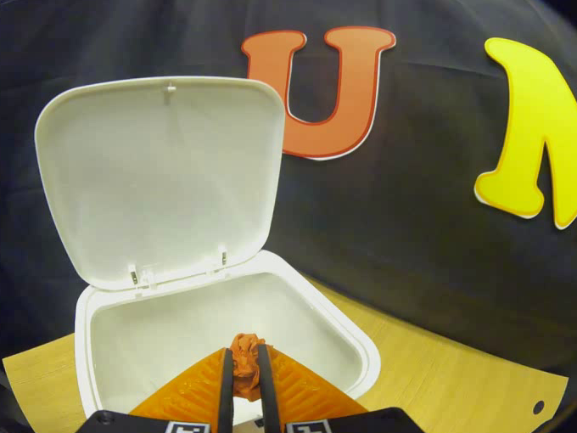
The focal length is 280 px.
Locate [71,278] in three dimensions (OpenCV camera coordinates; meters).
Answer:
(-0.610, 0.198, 0.565)

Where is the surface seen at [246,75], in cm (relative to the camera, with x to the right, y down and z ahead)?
(-8.3, -37.5, 54.5)

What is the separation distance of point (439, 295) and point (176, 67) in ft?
2.873

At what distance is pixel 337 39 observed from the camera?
40.2 cm

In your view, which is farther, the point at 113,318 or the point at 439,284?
the point at 439,284

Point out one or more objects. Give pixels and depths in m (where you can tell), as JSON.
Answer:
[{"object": "white plastic desktop bin", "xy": [108, 357]}, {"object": "crumpled orange paper", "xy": [247, 365], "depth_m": 0.113}]

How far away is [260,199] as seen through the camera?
0.253 m

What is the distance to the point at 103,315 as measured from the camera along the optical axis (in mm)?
174

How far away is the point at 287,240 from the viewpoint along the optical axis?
0.603 metres

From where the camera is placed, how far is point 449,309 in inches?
16.58

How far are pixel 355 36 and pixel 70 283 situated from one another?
985 millimetres

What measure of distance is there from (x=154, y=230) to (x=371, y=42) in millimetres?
484

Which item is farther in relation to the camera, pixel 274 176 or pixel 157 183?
pixel 274 176

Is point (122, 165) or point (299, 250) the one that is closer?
point (122, 165)

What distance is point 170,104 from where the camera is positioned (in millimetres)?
162

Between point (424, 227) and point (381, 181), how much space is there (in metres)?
0.115

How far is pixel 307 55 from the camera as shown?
0.450 metres

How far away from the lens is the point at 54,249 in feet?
1.695
